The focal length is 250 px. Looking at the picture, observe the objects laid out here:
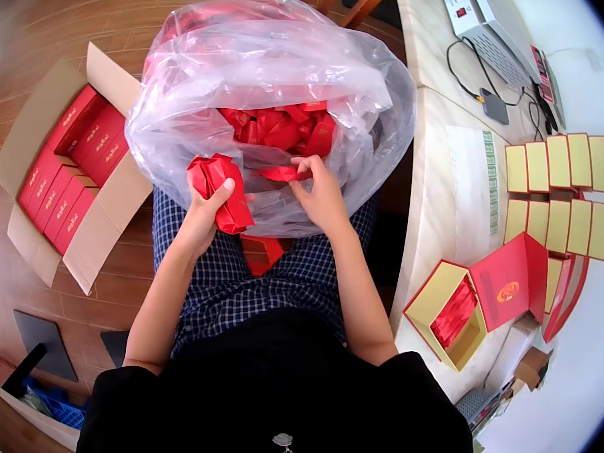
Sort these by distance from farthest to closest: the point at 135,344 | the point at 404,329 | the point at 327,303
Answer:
the point at 327,303 > the point at 404,329 > the point at 135,344

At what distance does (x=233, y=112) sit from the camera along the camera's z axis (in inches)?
16.63

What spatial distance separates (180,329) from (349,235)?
0.331 metres

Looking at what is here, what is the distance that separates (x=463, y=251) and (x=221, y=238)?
0.485m

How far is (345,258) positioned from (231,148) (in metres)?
0.271

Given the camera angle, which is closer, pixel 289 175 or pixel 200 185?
pixel 200 185

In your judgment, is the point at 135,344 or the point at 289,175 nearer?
the point at 135,344

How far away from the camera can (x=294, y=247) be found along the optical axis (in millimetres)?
548

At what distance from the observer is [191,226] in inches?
12.06

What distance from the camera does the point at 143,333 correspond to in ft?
0.893

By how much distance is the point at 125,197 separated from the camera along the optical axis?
1.854 ft

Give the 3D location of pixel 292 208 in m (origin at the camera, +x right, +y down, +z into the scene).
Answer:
(-0.017, -0.032, 0.441)

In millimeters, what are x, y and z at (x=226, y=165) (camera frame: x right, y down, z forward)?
(-108, -89, 338)

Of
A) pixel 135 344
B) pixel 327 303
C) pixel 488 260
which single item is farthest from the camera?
pixel 327 303

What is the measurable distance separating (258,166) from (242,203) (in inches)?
6.73

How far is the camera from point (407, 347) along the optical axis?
401mm

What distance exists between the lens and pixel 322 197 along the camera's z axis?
14.19 inches

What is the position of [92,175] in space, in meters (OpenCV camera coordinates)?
(-0.752, -0.184, 0.641)

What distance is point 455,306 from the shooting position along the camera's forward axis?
350 mm

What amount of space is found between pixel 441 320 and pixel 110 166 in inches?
41.47

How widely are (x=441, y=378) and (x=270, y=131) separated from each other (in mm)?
759

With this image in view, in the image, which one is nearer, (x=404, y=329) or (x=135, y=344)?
(x=135, y=344)

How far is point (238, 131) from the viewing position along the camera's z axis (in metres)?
0.486
